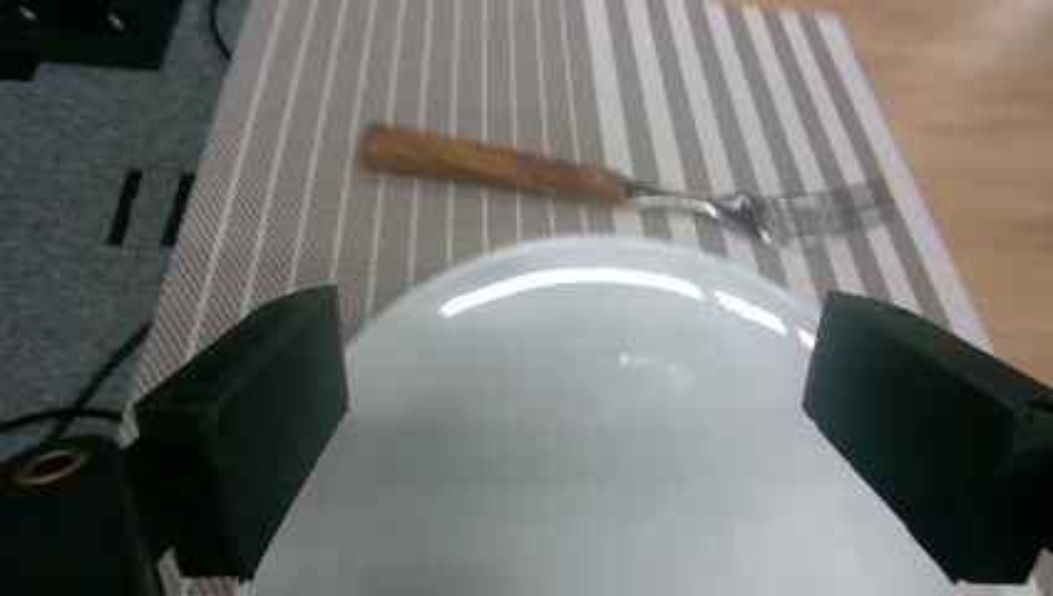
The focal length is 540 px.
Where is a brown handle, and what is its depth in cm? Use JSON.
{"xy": [401, 150], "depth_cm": 19.4}
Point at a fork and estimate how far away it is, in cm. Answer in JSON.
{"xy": [790, 219], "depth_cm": 22.6}
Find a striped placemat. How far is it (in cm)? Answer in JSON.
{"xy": [706, 95], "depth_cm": 25.4}
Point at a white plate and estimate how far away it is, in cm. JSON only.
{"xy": [579, 453], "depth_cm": 16.5}
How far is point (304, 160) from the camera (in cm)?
20.3
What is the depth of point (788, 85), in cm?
26.8
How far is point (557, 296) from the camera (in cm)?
17.8
